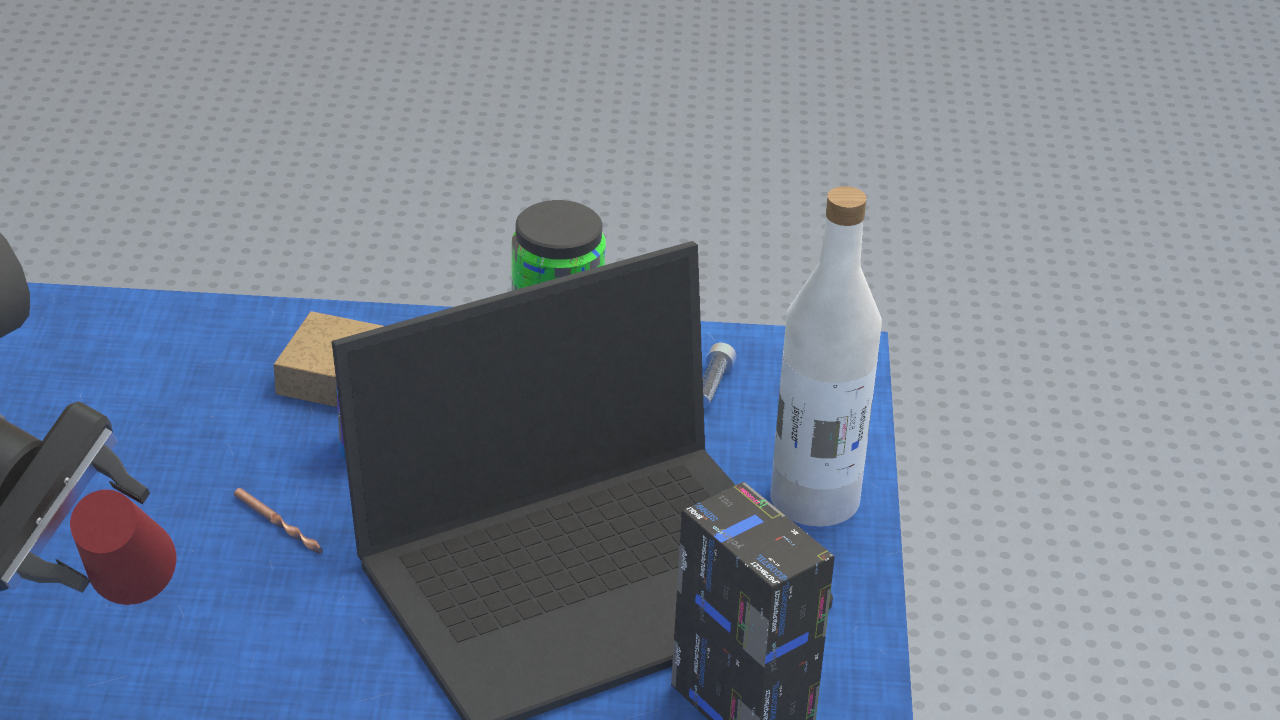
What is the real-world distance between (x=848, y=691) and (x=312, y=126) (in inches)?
103.39

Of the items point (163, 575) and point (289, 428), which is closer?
point (163, 575)

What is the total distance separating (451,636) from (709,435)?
343 mm

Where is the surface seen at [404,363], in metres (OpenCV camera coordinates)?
(-0.183, 0.003, 1.806)

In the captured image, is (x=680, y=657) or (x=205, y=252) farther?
(x=205, y=252)

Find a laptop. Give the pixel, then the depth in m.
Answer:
(533, 479), 1.913 m

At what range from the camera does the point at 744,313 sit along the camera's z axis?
378.2cm

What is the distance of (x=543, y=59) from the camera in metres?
4.428

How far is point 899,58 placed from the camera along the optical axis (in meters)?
4.482

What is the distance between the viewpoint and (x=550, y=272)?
79.42 inches

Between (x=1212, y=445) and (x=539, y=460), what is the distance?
1.900m

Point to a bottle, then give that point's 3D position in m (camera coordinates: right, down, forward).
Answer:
(827, 377), at (0.149, 0.014, 1.839)

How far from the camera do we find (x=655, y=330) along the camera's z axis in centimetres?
191.2

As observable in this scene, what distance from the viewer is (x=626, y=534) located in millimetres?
1895

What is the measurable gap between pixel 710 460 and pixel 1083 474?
5.322 ft

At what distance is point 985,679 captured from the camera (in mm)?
3121

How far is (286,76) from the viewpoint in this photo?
434.1 centimetres

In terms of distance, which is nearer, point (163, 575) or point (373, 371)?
point (163, 575)

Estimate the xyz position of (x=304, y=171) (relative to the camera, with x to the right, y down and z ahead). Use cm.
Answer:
(-59.0, -33.1, 407.8)
